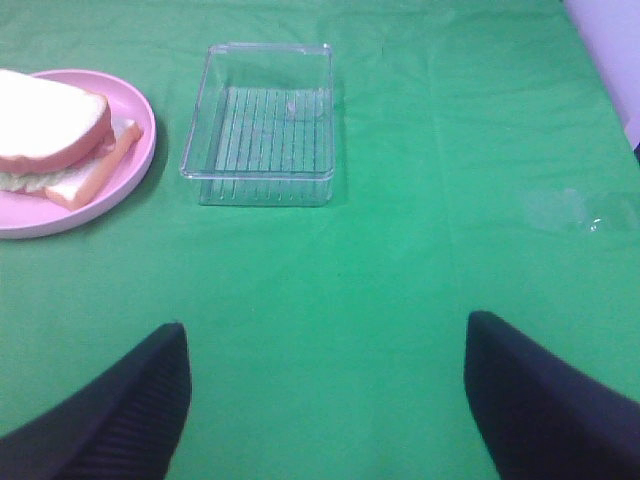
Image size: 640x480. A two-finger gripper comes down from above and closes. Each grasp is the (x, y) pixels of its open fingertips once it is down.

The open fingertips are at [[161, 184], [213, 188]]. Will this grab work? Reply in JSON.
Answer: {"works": false, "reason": "finger_hits_object"}

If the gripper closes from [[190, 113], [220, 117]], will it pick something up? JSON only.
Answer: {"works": true}

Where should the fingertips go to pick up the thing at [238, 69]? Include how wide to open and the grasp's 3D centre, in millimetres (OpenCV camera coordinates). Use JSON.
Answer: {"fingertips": [[185, 117], [223, 119]], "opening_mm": 38, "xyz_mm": [-118, -105, 511]}

